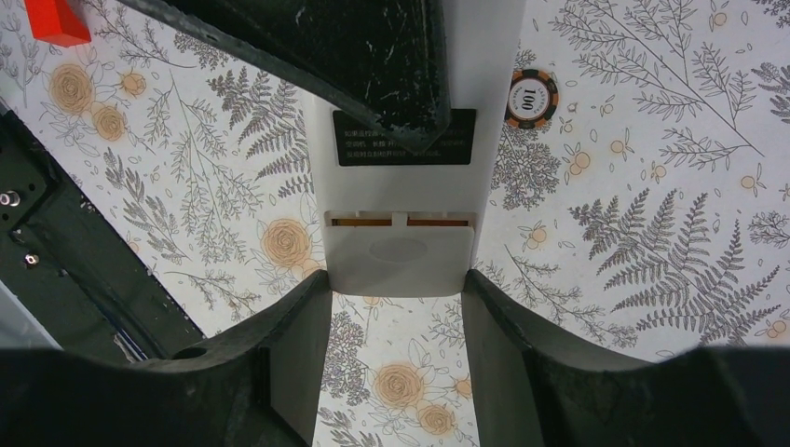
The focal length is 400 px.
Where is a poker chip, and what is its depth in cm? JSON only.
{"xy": [533, 97], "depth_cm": 27.5}
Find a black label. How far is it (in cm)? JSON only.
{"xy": [366, 148], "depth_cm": 10.9}
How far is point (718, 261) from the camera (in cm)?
27.8
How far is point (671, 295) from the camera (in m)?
0.287
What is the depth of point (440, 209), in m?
0.123
